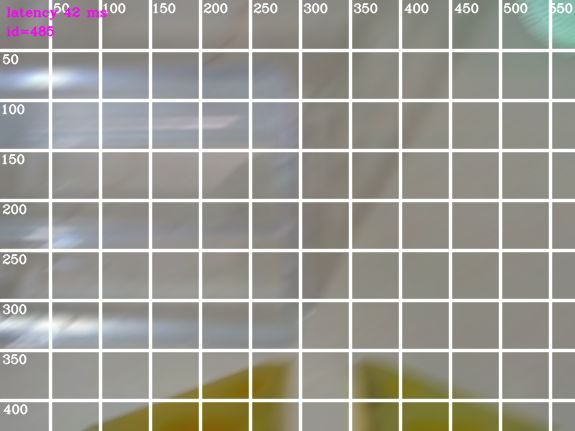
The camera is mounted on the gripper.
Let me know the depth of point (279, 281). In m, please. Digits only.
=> 0.172
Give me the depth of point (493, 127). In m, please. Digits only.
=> 0.154
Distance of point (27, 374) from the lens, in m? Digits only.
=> 0.187
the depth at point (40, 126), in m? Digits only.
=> 0.163
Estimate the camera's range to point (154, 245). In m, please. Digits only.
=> 0.171
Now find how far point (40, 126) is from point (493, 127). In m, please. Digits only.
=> 0.137
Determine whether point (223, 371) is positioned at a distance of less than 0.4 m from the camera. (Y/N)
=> Y.
